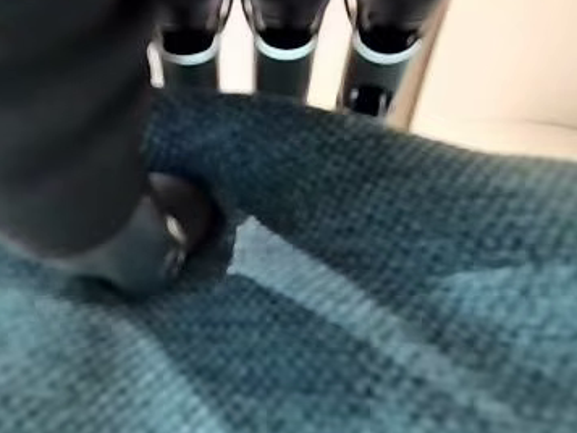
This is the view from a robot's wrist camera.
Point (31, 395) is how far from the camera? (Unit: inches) About 3.1in
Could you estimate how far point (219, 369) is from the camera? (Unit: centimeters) About 8.5cm
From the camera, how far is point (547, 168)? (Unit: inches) About 3.8in
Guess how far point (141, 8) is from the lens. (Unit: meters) About 0.060m
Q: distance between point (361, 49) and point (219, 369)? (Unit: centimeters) About 7.0cm
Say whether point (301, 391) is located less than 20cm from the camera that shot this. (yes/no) Yes
